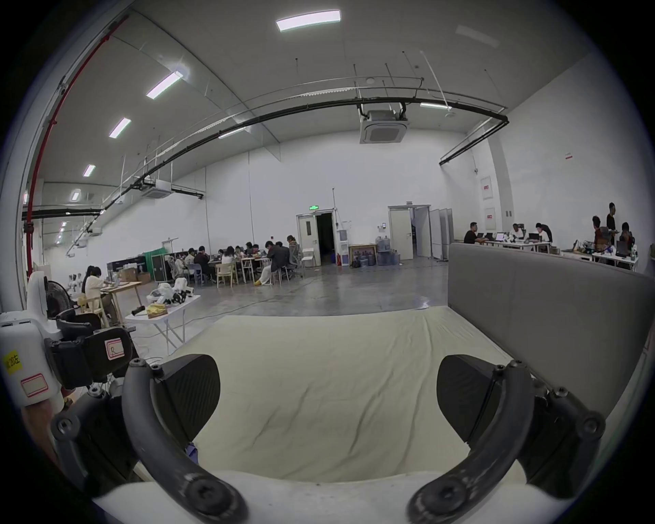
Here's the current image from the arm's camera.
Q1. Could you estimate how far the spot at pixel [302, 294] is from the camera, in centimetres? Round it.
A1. About 389 cm.

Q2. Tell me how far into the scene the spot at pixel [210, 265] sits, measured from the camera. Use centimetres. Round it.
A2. About 528 cm.

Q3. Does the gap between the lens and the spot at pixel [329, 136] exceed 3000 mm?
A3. Yes.

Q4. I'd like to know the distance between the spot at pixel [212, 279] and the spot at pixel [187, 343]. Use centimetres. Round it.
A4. About 527 cm.

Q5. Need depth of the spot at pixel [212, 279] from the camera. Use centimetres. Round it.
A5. About 555 cm.

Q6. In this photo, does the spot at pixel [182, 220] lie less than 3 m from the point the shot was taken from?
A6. No.

